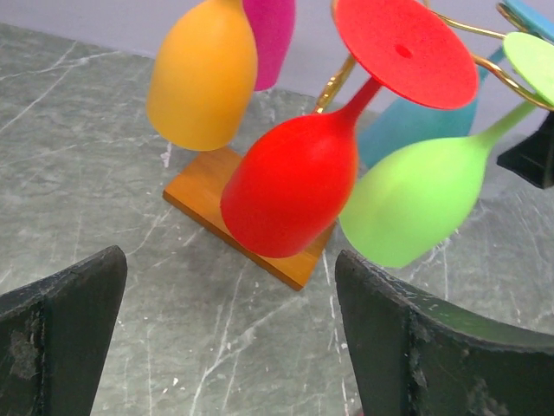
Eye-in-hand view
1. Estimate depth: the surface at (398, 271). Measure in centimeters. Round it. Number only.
55
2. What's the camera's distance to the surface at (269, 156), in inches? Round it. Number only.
9
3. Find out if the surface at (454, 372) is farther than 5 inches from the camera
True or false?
False
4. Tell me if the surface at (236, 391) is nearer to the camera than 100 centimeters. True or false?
True
